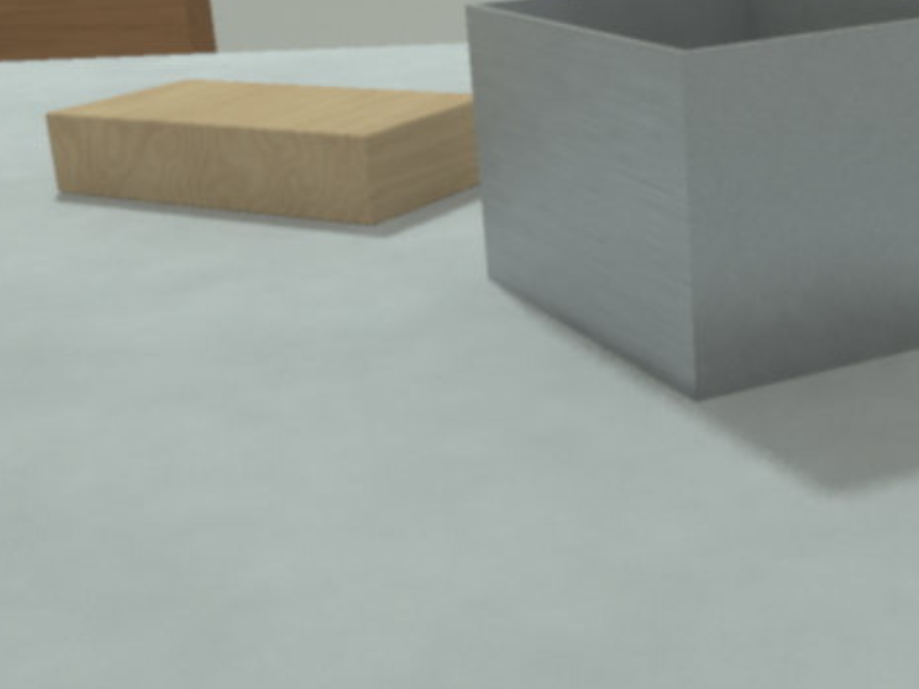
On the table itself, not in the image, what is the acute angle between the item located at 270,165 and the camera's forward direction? approximately 52 deg
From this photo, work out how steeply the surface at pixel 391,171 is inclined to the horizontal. approximately 90 deg
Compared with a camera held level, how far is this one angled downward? approximately 19 deg
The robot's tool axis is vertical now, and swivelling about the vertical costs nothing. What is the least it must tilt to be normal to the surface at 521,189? approximately 90 deg
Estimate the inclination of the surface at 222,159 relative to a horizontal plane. approximately 90 deg
